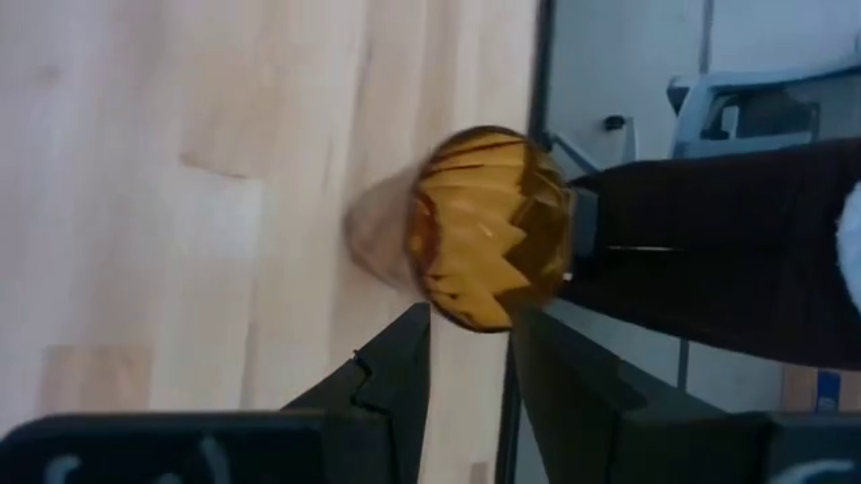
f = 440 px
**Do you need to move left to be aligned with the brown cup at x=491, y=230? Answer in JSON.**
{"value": false}

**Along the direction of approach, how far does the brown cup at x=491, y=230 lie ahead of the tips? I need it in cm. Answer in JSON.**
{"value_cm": 8.8}

